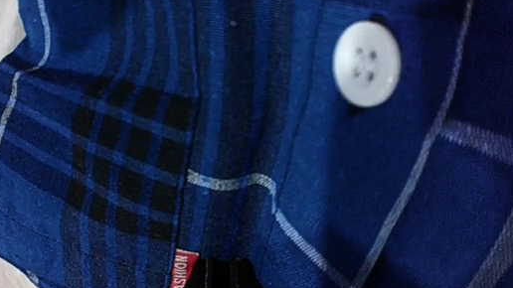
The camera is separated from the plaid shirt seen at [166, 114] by one hundred five millimetres.
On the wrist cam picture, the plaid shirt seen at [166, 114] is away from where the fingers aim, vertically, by thirty-eight millimetres up.
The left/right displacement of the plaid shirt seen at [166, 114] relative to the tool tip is seventeen millimetres left.
